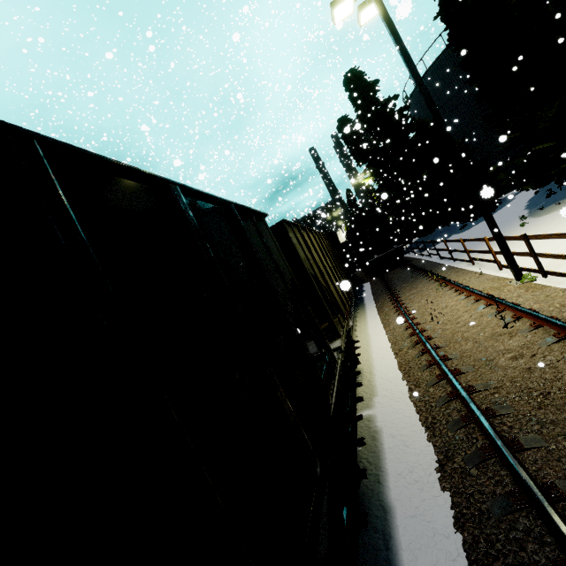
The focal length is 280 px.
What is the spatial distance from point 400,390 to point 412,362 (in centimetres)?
114

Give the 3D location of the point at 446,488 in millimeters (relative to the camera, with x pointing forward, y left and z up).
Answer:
(3510, -2024, -2550)

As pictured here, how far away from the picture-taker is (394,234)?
77.3 feet

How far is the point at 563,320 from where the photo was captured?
5.41 m

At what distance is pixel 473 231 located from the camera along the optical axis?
738 inches

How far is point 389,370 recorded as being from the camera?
277 inches

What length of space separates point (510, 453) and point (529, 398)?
1.36 meters

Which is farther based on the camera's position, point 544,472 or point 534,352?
point 534,352

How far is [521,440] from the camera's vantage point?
137 inches

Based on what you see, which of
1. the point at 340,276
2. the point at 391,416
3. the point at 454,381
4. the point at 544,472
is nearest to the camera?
the point at 544,472

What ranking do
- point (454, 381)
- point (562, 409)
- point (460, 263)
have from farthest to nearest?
point (460, 263)
point (454, 381)
point (562, 409)

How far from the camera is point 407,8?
10.0 ft

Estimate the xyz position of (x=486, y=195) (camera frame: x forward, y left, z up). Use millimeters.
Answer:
(4617, -3326, 1436)

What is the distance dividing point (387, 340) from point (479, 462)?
5670mm

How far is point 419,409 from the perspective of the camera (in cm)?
514

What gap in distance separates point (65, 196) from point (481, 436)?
5175mm

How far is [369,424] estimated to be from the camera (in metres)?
5.23

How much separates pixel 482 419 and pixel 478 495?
0.98m

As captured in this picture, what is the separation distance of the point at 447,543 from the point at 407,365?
13.8ft

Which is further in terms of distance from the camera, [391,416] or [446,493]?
[391,416]

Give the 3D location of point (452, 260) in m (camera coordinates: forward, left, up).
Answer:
(15.96, -9.55, 1.27)

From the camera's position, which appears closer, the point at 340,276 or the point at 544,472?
the point at 544,472

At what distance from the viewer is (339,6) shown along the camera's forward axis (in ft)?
27.8
